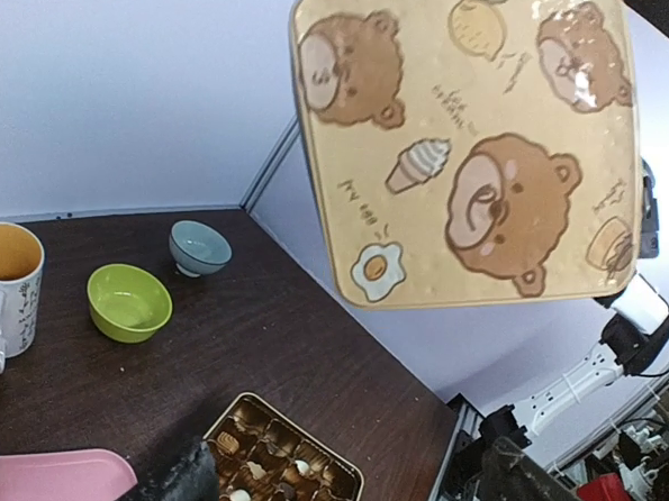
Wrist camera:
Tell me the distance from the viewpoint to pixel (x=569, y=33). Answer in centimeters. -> 14.8
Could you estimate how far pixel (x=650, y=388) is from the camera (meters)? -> 0.569
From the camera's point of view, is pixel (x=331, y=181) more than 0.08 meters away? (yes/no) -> yes
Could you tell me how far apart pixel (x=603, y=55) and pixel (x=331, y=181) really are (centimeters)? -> 16.4
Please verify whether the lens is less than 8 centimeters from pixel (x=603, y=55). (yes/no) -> no
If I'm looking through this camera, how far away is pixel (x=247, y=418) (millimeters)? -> 403
